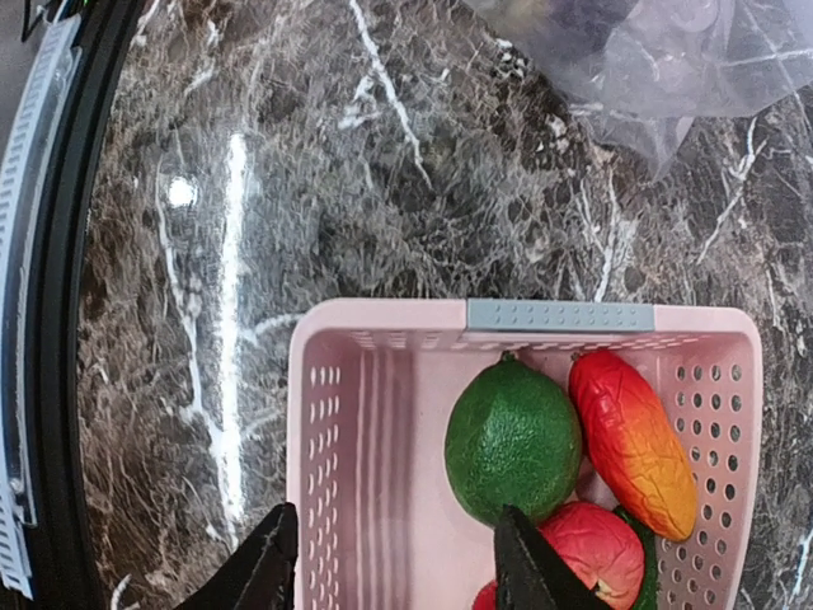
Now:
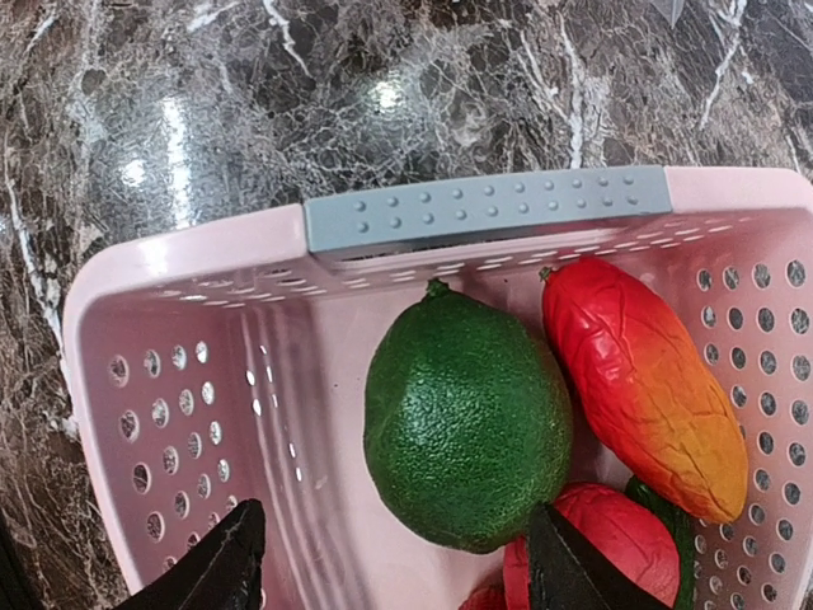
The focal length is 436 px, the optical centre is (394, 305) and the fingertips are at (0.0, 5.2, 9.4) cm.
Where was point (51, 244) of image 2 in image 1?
[198, 266]
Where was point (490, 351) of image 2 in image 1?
[541, 398]
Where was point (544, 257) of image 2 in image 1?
[575, 346]
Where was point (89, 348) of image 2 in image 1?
[306, 359]
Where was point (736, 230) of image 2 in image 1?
[700, 342]
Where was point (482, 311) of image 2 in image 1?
[535, 375]
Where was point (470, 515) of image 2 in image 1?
[517, 496]
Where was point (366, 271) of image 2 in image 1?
[472, 339]
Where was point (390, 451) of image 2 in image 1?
[474, 450]
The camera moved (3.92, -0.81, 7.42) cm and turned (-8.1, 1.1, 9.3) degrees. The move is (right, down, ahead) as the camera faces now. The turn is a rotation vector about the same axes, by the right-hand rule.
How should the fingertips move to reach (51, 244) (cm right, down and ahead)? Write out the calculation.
In image 1: (198, 266)
Lens distortion: too large to triangulate
Depth ≈ 16.7 cm
Right of the camera ≈ -16.9 cm
Down from the camera ≈ -3.0 cm
Offset = (right, down, depth) - fingertips = (-16.9, -3.0, 16.7) - (0.0, 5.2, 9.4) = (-16.9, -8.2, 7.3) cm
Would closing now pinch that exact spot? no
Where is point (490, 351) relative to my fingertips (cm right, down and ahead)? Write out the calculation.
In image 1: (541, 398)
Lens distortion: too large to triangulate
Depth ≈ 11.4 cm
Right of the camera = (x - centre x) * depth / focal length = (490 - 394) * 11.4 / 436 = 2.5 cm
Down from the camera = (y - centre y) * depth / focal length = (351 - 305) * 11.4 / 436 = 1.2 cm
Offset = (right, down, depth) - fingertips = (2.5, 1.2, 11.4) - (0.0, 5.2, 9.4) = (2.5, -4.0, 2.0) cm
Would closing now pinch that exact spot? no
